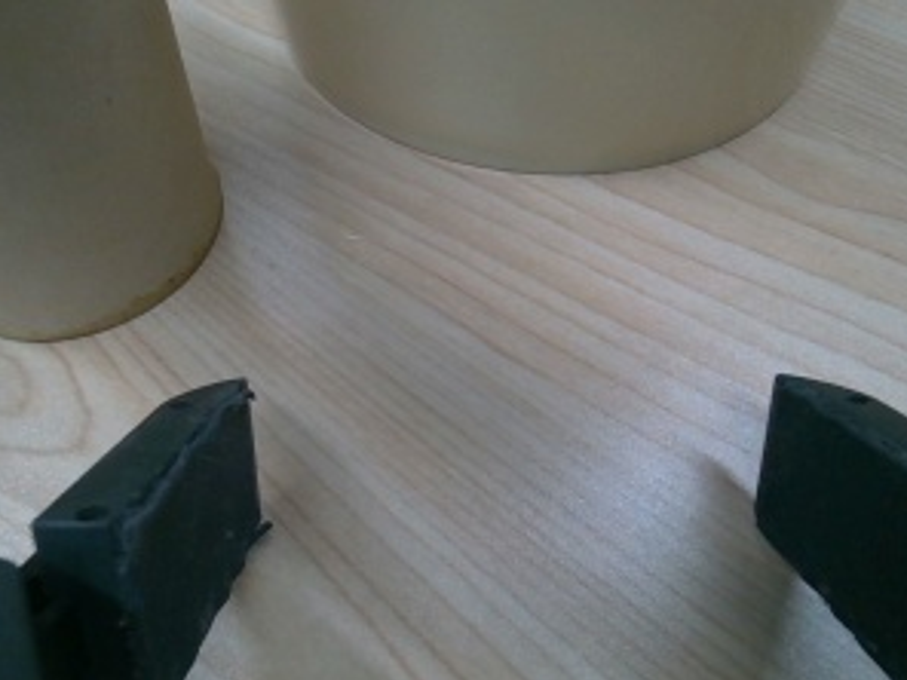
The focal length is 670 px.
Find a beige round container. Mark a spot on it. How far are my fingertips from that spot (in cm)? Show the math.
Where the fingertips would meet: pixel (502, 406), depth ~ 11.2 cm
Beige round container: pixel (525, 84), depth ~ 12.0 cm
Forward = object depth - fingertip depth = 12.0 - 11.2 = 0.8 cm
Right of the fingertips ~ 0.5 cm
Down from the fingertips ~ -5.8 cm
Distance = sqrt(forward**2 + right**2 + down**2) = sqrt(0.8**2 + 0.5**2 + (-5.8)**2) = 5.9 cm
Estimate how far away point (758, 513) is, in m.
0.10
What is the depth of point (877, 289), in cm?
12.3
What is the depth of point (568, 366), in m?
0.12
